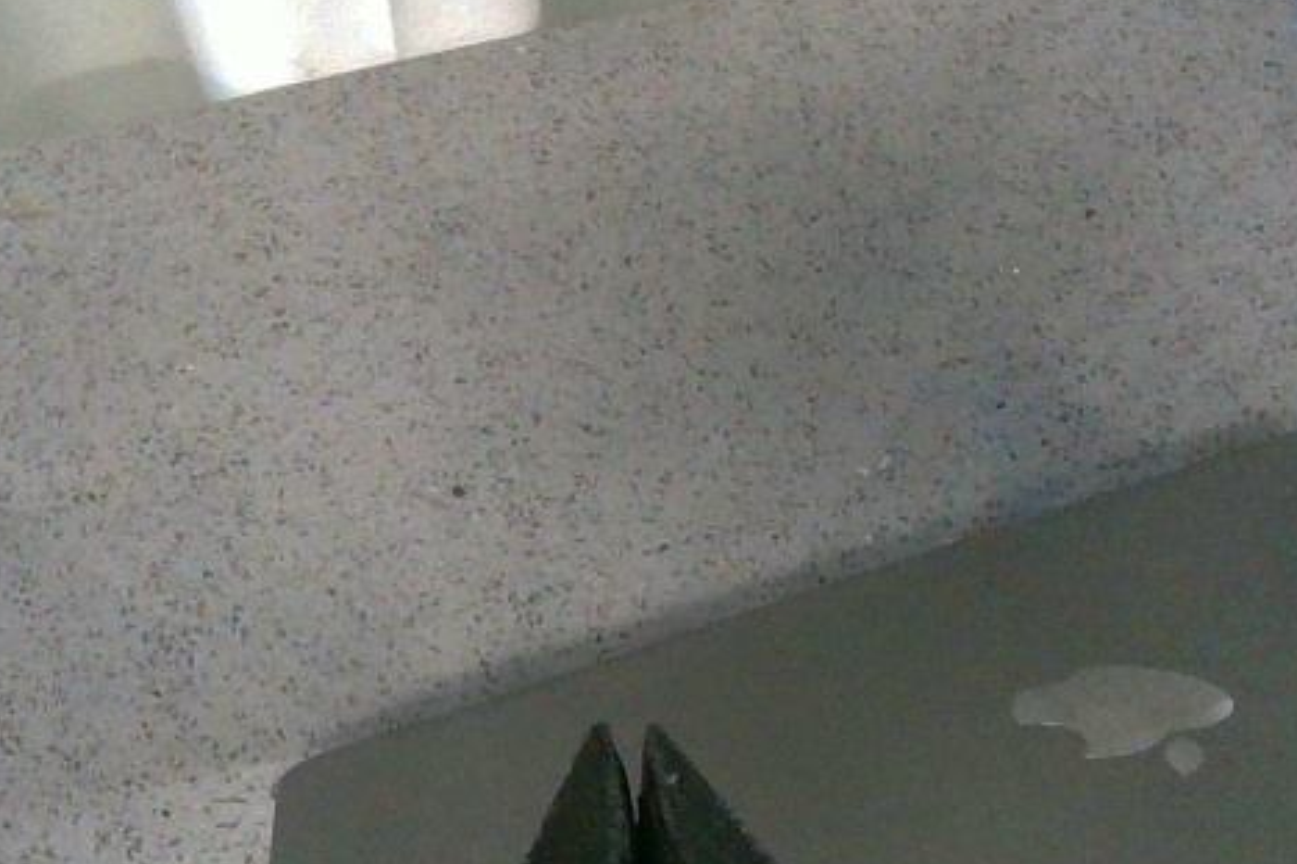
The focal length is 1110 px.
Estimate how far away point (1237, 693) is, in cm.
27.4
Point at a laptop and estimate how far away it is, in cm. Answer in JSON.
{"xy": [1067, 759], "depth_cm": 26.7}
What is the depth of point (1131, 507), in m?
0.293
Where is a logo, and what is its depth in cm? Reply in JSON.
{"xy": [1123, 709], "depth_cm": 27.3}
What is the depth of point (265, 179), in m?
0.353
